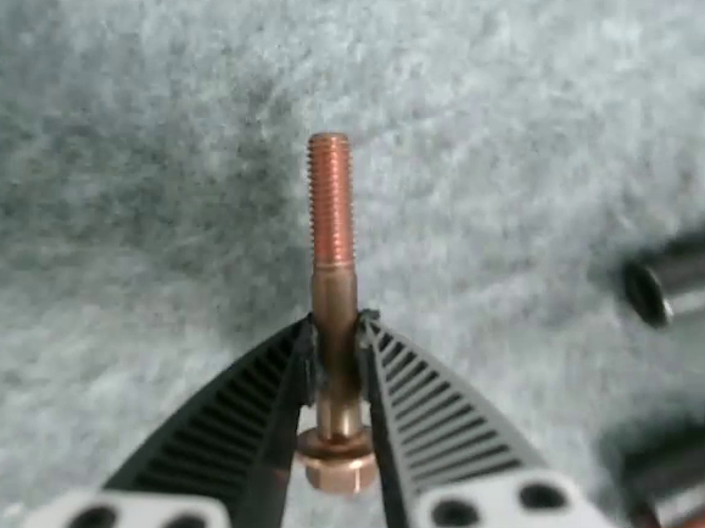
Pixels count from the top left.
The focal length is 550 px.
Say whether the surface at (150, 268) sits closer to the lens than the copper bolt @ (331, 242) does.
No.
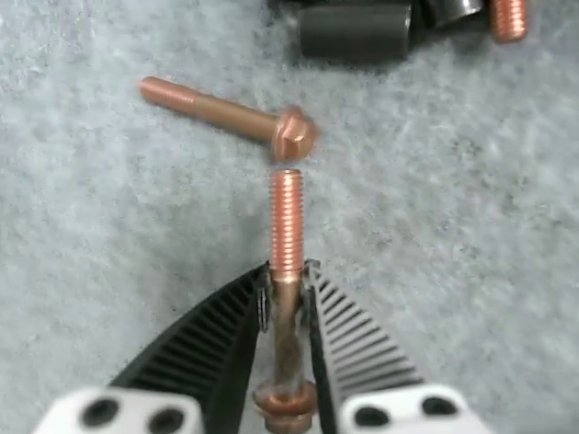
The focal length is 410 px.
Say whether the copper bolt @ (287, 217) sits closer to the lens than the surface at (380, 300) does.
Yes.
